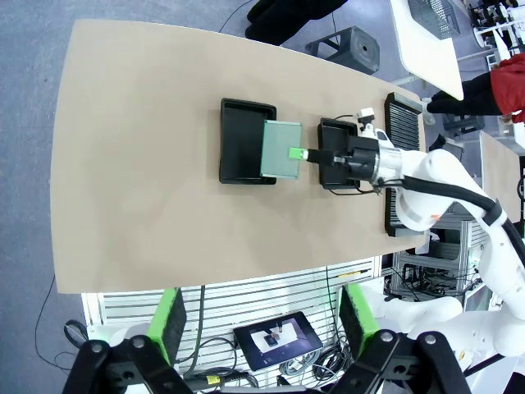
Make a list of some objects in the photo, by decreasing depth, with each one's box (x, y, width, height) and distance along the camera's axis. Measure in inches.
1. black stool: [443, 114, 42, 21], 99.1 in
2. black stool: [306, 26, 74, 49], 59.2 in
3. white table: [390, 0, 73, 100], 43.4 in
4. black ribbed rack: [385, 93, 37, 143], 36.5 in
5. black plastic tray: [317, 118, 42, 72], 31.6 in
6. black tablet: [233, 312, 89, 59], 31.2 in
7. black plastic tray: [219, 98, 57, 87], 26.5 in

